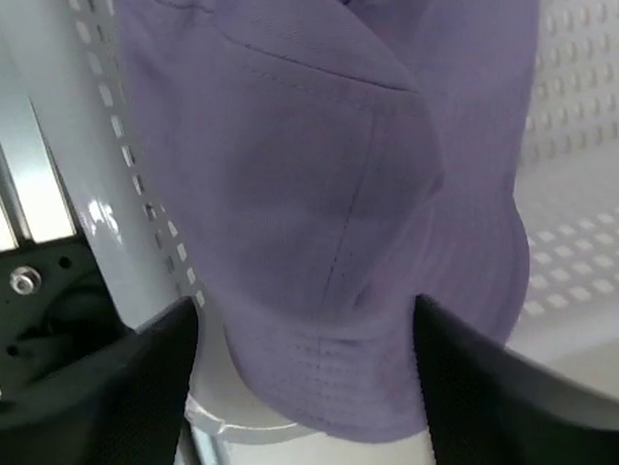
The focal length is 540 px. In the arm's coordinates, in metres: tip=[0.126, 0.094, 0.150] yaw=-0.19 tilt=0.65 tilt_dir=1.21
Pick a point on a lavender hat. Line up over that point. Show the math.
Lavender hat: pixel (333, 157)
Going straight down, the gripper lands at: (299, 296)
Offset right in the image ≈ 0.010 m
Offset up in the image ≈ 0.040 m
Image right, in the arm's axes = (cos(yaw), sin(yaw)) = (cos(-0.19), sin(-0.19)) = (0.982, -0.189)
Image up, in the arm's axes = (-sin(yaw), cos(yaw)) = (0.189, 0.982)
Move = offset right · image right + offset up · image up = 0.010 · (0.982, -0.189) + 0.040 · (0.189, 0.982) = (0.017, 0.037) m
New position = tip + move = (0.126, 0.094) + (0.017, 0.037) = (0.143, 0.131) m
Distance to move = √(0.017² + 0.037²) = 0.041 m
Already lined up (within 0.02 m)? 0.041 ≥ 0.02, so no
